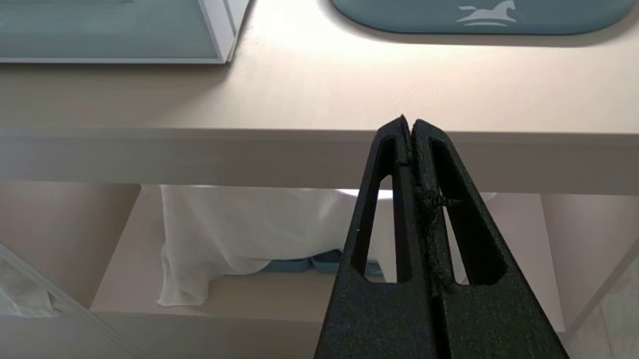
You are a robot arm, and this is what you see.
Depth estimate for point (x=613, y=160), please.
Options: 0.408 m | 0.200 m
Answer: 0.408 m
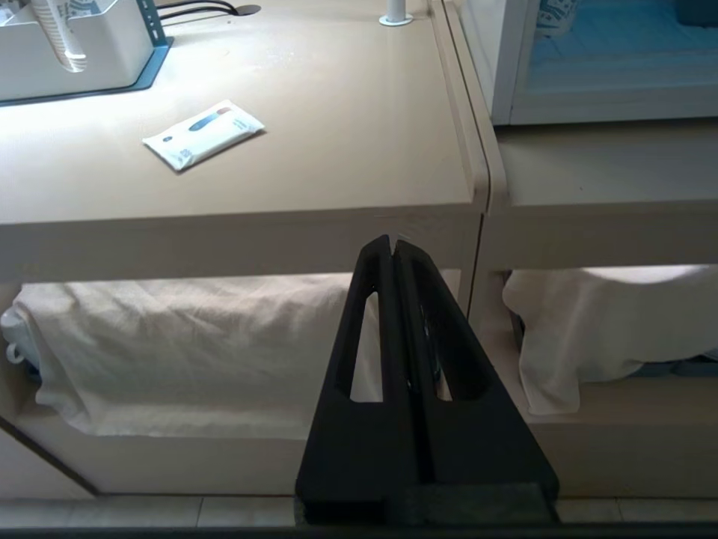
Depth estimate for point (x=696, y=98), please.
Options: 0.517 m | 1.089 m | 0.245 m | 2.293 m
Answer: 0.517 m
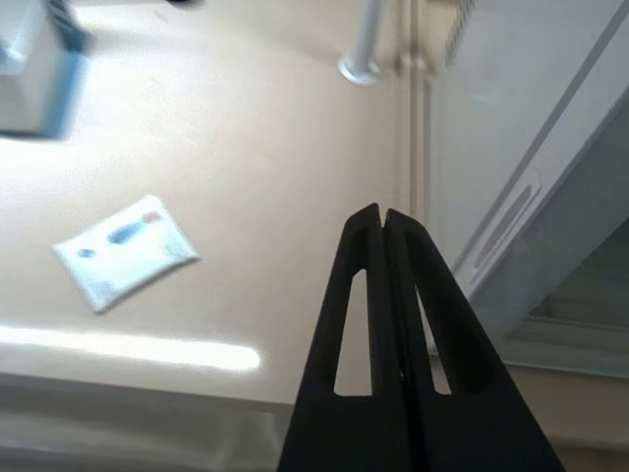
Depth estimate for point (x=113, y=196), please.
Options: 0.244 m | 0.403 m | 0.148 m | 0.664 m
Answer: 0.664 m
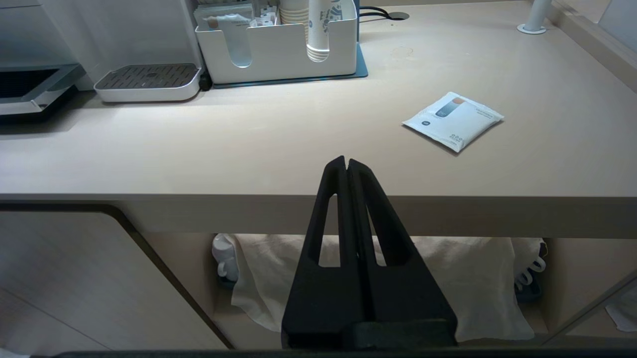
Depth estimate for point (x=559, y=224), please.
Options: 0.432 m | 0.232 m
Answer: 0.432 m
